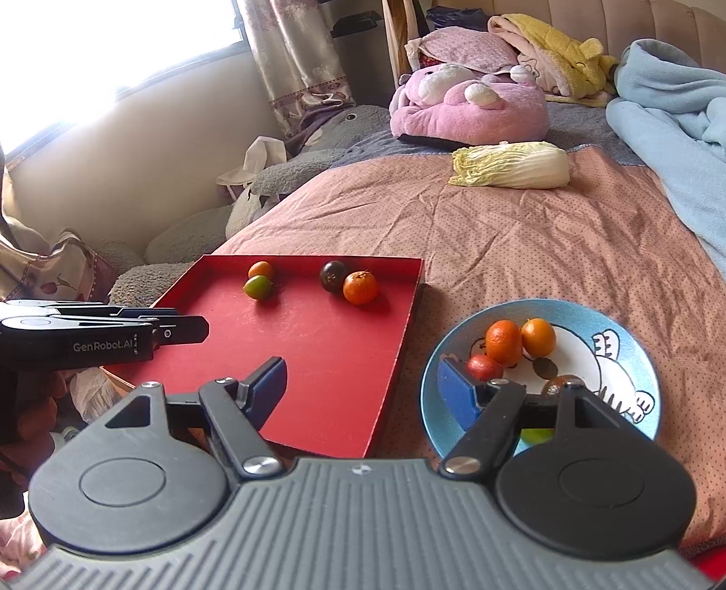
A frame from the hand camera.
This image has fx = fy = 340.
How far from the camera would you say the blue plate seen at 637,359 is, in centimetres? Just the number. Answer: 21.7
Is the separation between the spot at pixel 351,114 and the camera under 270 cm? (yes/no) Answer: Yes.
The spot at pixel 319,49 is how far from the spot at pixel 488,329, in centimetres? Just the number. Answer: 158.7
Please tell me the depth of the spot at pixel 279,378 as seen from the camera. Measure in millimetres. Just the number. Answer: 123
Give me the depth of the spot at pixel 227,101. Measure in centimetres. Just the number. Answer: 130.5
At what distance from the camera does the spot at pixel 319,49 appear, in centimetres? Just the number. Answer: 129.9
